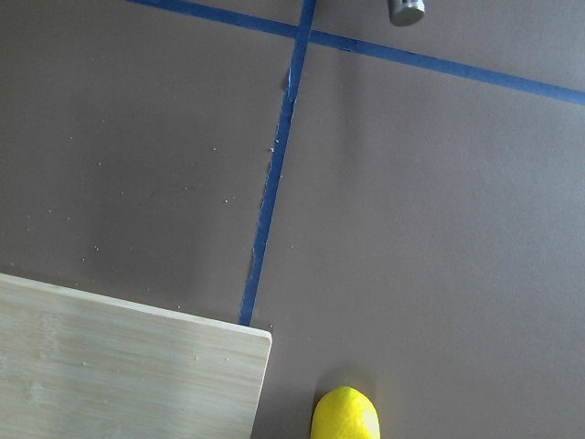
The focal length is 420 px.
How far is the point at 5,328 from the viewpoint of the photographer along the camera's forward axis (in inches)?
12.87

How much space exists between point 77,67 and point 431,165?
30.1cm

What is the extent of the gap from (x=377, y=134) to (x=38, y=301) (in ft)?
0.99

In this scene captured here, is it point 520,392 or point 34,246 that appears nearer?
point 34,246

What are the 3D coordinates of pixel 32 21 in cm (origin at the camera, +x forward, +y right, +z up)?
(33.5, -20.8, 15.7)

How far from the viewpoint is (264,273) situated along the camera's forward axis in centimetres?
35.5

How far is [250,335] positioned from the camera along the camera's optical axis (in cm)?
34.7

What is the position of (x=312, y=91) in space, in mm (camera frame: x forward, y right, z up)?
(349, 15, 104)

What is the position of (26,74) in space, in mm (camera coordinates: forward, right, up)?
(337, -214, 115)

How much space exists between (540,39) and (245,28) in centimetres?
24.9

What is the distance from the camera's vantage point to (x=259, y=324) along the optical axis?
14.06 inches

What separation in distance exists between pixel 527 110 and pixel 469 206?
0.314 ft

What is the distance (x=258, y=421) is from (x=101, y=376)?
5.29 inches

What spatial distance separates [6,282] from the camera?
12.92 inches

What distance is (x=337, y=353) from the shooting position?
0.36 m

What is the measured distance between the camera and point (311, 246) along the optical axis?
14.03 inches

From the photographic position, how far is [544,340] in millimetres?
372

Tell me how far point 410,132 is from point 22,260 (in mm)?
337

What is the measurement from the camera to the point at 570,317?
1.221 ft

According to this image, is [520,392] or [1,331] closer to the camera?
[1,331]
